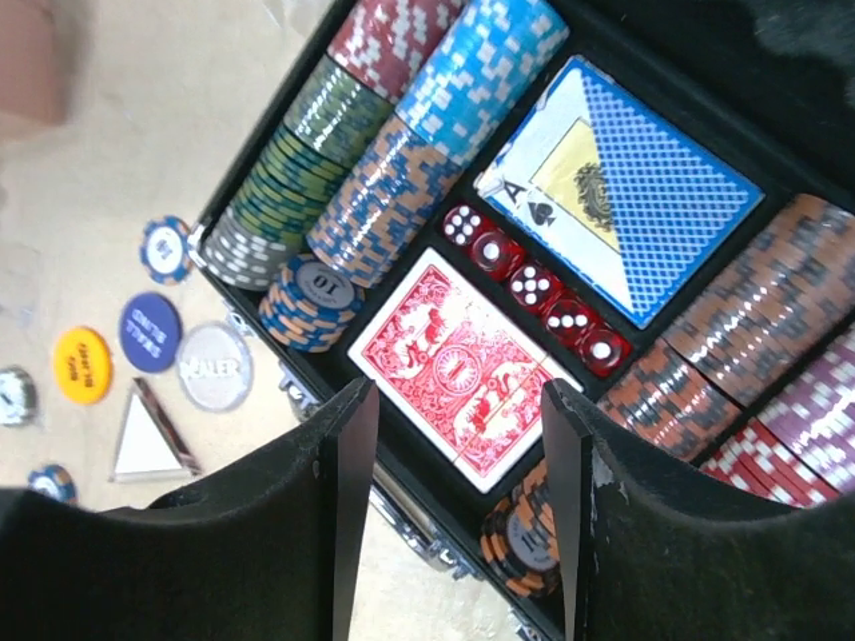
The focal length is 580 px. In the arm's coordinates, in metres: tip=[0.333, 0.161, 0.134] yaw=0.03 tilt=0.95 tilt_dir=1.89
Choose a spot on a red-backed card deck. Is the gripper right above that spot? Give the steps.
Red-backed card deck: pixel (456, 366)
Going straight down, the gripper lands at: (547, 367)
Error right in the image ≈ -0.040 m
Error up in the image ≈ -0.001 m
Image right, in the arm's axes = (cos(yaw), sin(yaw)) = (cos(0.03), sin(0.03)) = (1.000, 0.030)
Image up, in the arm's axes = (-sin(yaw), cos(yaw)) = (-0.030, 1.000)
Move = error right × image right + error up × image up = -0.040 × (1.000, 0.030) + (-0.001) × (-0.030, 1.000) = (-0.040, -0.002) m
New position = tip + move = (0.333, 0.161) + (-0.040, -0.002) = (0.293, 0.159) m
Length of the move = √((-0.040)² + (-0.002)²) = 0.040 m
Lined up (within 0.02 m)? 0.040 ≥ 0.02, so no
